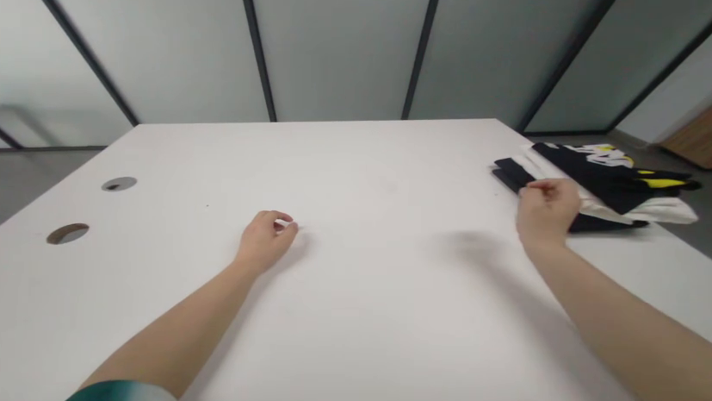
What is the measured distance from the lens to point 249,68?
1686 mm

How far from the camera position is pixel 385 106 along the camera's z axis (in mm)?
1998

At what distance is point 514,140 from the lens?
2.744 feet

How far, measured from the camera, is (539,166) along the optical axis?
0.58 metres

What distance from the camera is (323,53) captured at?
1646 millimetres

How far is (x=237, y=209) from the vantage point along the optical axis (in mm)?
517

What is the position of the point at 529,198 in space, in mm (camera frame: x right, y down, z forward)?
(228, -3, 377)

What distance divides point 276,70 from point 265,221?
1.80 m

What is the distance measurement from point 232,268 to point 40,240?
15.99 inches

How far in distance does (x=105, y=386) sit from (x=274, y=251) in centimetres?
22.6

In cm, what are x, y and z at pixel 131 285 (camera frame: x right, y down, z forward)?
(-35.4, 17.7, 39.1)

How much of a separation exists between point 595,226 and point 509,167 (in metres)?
0.23

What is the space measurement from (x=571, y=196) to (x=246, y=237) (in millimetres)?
444

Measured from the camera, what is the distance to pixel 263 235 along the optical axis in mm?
379

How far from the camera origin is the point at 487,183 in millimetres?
622

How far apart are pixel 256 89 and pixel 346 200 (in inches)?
68.83

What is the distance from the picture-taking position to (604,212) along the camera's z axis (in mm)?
464

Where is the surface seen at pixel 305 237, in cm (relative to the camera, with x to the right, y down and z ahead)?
(-9.0, 8.5, 45.5)
